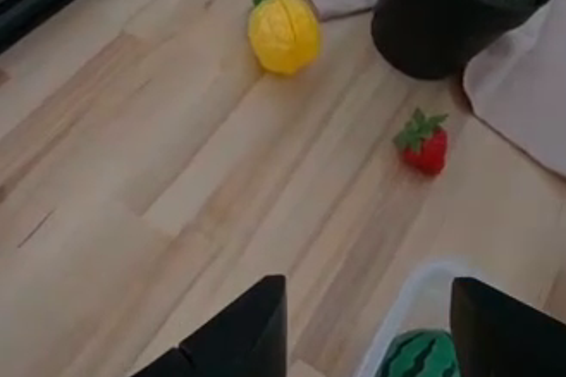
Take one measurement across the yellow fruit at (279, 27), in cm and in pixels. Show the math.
True size ~ 4.6 cm
Endpoints: (251, 46), (309, 8)
Size in pixels = sqrt((309 - 251)**2 + (46 - 8)**2) = 69 px
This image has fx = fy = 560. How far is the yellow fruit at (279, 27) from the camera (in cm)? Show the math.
Depth = focal length * true size / size in pixels = 560 * 4.6 / 69 = 37.3 cm
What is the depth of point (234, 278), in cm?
32.4
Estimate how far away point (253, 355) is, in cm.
7.5
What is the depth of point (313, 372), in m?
0.32
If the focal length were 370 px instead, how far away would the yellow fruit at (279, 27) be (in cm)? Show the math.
Depth = focal length * true size / size in pixels = 370 * 4.6 / 69 = 24.7 cm
